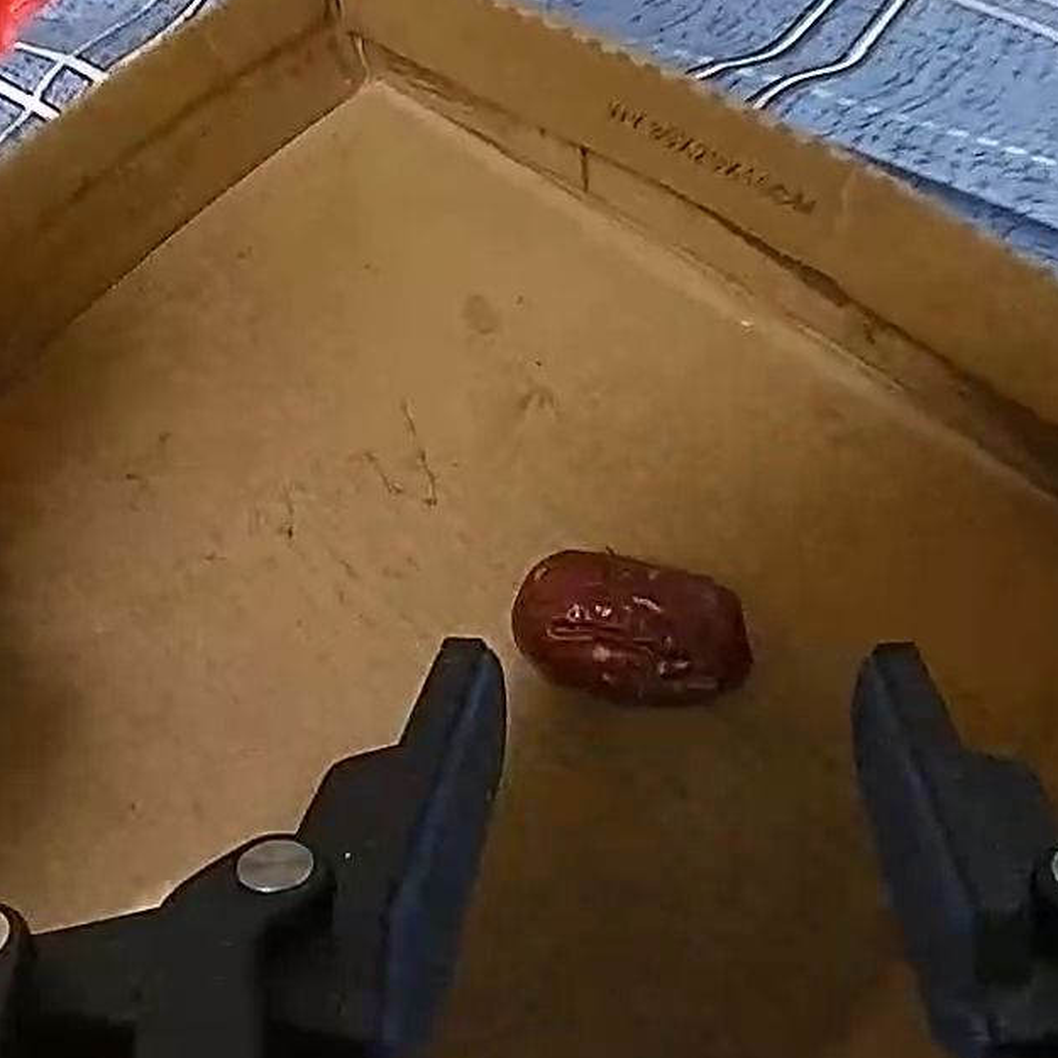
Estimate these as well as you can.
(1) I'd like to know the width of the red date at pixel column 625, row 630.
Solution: 19mm
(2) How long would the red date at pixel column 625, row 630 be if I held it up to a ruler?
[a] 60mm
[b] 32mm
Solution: b
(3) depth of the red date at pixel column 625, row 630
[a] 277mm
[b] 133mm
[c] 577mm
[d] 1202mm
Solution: b
